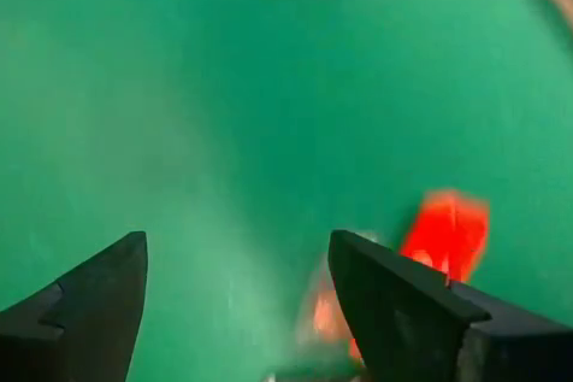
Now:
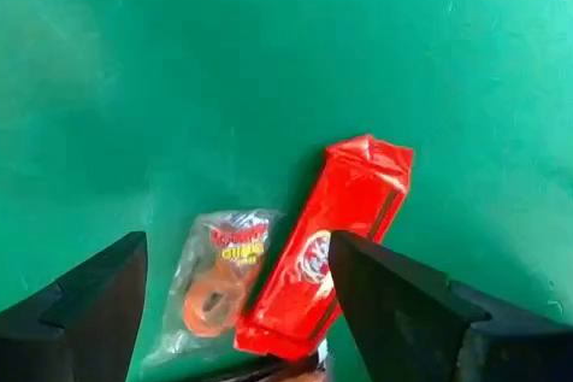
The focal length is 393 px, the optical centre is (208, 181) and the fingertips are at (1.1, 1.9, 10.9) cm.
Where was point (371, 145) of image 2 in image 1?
[454, 196]
